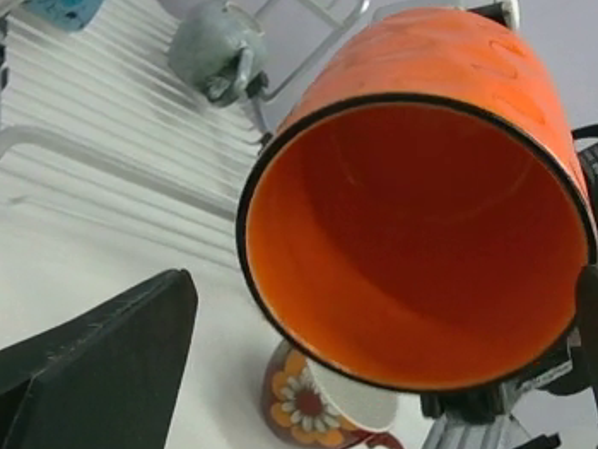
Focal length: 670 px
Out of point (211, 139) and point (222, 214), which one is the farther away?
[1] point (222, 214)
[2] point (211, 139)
[2] point (211, 139)
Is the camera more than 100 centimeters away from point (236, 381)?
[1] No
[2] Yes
[1] No
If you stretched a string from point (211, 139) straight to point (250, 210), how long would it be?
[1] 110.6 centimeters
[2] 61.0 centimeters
[2] 61.0 centimeters
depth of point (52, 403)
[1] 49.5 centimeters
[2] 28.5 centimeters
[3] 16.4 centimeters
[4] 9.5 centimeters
[4] 9.5 centimeters
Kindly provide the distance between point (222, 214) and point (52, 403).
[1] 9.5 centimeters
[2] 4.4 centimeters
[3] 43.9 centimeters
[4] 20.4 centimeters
[3] 43.9 centimeters
